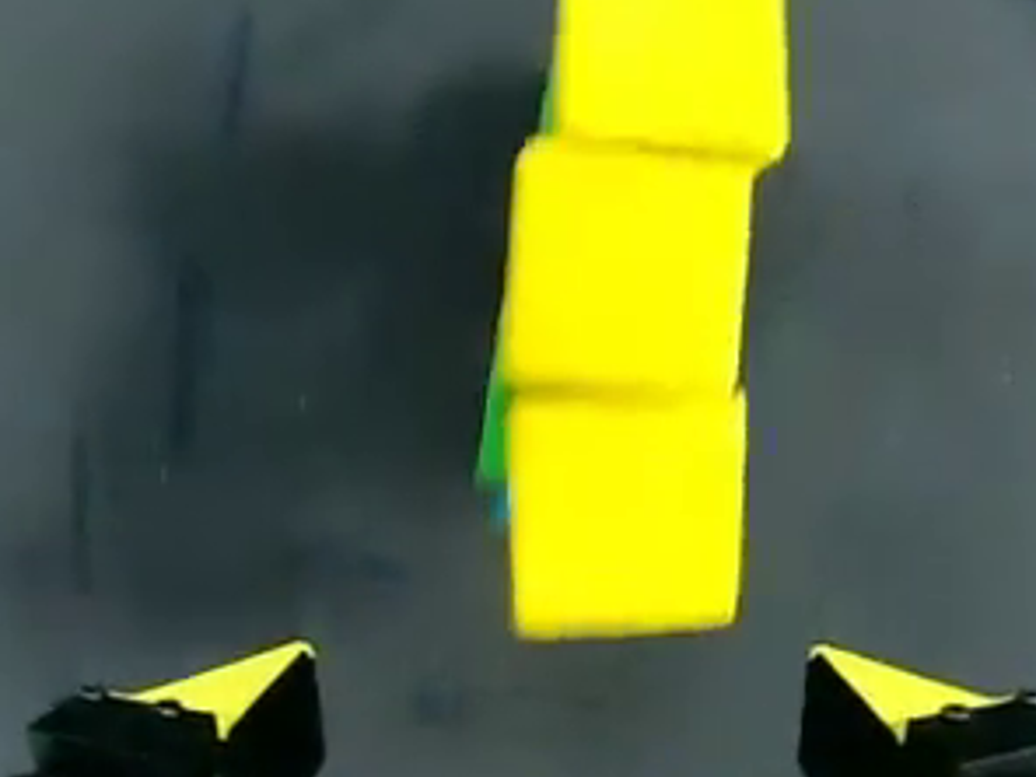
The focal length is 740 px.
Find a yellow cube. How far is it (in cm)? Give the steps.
Pixel: (621, 491)
Edge pixels: (512, 518), (743, 514)
Span in pixels = √((743 − 512)² + (518 − 514)²) = 231 px
Actual span ≈ 3.0 cm
Distance = focal length × actual span / span in pixels = 740 × 3.0 / 231 = 9.6 cm
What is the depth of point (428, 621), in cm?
18.4
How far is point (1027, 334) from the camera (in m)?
0.188
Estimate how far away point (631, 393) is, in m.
0.092
